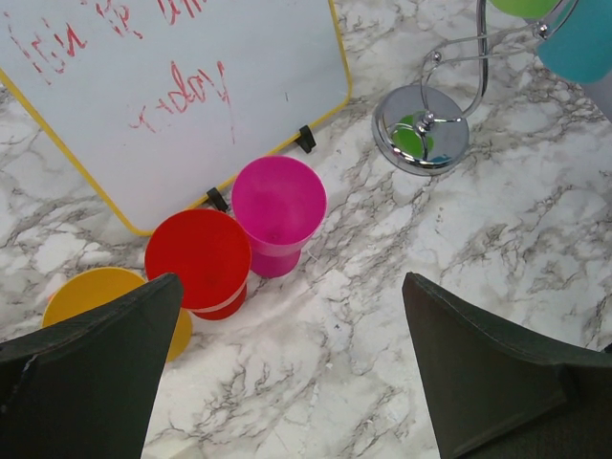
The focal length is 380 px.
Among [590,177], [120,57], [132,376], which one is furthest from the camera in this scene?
[590,177]

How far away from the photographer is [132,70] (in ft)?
1.18

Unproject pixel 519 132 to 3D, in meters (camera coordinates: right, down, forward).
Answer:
(0.337, -0.163, 0.594)

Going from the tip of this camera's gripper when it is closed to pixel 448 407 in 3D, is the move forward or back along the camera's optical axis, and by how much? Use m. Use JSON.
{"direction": "back", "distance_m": 0.045}

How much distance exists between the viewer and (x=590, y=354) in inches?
2.80

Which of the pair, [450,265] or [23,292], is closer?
[23,292]

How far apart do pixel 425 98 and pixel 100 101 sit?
424 millimetres

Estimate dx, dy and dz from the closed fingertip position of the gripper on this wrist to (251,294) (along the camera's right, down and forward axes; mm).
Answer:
(-65, 54, 311)

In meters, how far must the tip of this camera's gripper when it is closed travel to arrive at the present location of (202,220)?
0.19

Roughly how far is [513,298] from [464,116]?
10.20 inches

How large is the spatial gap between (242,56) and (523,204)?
445mm

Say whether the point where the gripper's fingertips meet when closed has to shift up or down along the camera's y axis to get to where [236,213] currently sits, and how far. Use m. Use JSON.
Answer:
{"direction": "up", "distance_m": 0.037}

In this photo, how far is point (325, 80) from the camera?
1.628 ft

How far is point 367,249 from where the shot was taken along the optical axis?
0.50 meters

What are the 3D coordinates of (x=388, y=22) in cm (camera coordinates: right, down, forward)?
(13.4, -35.7, 62.8)

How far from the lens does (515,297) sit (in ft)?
1.66

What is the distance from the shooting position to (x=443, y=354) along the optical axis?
0.353ft

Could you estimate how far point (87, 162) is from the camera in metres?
0.37

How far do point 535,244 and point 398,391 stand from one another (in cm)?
29.4

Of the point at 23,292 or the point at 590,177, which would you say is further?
the point at 590,177

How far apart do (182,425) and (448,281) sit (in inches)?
14.48

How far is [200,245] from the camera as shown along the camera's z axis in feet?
1.14

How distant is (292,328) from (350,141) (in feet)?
0.91

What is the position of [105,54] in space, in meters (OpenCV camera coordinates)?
(-0.187, -0.165, 0.341)

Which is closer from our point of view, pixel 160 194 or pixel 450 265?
pixel 160 194

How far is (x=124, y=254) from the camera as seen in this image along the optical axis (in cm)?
45.3

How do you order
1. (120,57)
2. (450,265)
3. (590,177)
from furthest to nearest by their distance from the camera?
(590,177), (450,265), (120,57)
